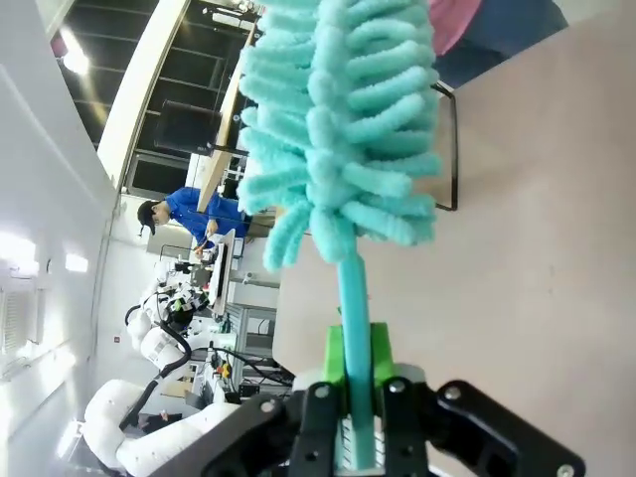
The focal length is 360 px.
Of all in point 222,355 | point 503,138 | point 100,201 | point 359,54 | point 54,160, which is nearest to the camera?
point 359,54

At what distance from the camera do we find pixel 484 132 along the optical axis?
462 millimetres

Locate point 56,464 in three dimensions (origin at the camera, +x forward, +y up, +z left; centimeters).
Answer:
(296.7, -258.8, 303.9)

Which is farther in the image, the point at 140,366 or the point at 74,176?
the point at 140,366

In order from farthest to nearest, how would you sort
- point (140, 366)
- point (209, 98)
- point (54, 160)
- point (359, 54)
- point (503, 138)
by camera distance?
point (209, 98) > point (140, 366) > point (54, 160) > point (503, 138) > point (359, 54)

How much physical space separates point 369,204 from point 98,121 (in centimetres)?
662.7

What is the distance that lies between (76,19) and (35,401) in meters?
6.252

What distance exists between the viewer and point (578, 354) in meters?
0.285

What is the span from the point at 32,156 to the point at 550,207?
321.8cm

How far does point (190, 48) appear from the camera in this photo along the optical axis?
579.1 cm

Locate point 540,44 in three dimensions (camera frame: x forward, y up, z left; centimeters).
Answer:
(35.8, 27.3, -30.7)

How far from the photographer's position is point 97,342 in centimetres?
515.1

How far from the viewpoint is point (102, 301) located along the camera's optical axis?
5240 millimetres

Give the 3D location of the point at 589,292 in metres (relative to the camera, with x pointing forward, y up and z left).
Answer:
(0.288, -0.045, -0.284)

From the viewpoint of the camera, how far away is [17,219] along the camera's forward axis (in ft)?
7.146

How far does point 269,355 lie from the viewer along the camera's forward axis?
93.21 inches

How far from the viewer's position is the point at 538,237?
0.362 m

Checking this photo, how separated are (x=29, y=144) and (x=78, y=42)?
4.433 meters

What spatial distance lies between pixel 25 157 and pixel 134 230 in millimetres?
3538

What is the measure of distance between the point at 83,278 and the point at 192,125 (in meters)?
4.815

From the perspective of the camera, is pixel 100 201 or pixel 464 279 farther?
pixel 100 201

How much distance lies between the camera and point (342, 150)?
10.8 centimetres

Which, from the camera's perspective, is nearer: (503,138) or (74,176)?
(503,138)
